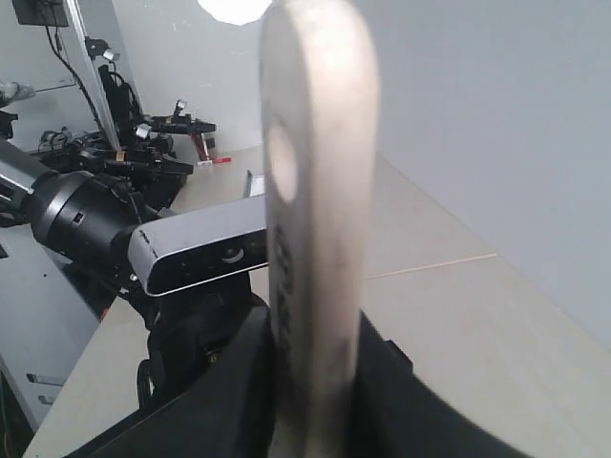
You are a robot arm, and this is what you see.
Q: How far off is the wooden handle at (315, 153) from pixel (537, 145), in inches? Just the number.
A: 25.7
Q: How far off is pixel (304, 211) from pixel (197, 405), in inches? Just the number.
A: 1.4
Q: How far off is pixel (599, 151) from pixel (430, 192), in inches? Just the number.
A: 22.1
Q: How far off is pixel (432, 227) from pixel (582, 394), in inches? Just the number.
A: 18.5
Q: The wooden handle at (315, 153) is how far from the camera, in inches? Just the number.
A: 2.7
Q: Which one is closer to the lens, pixel (537, 145) or pixel (197, 405), in this image?
A: pixel (197, 405)
Q: From this vantage point, how far off is pixel (304, 211), in inches? Just the number.
A: 2.9
Q: What is the distance between the camera and pixel (430, 192), in inches? Just the number.
A: 42.6
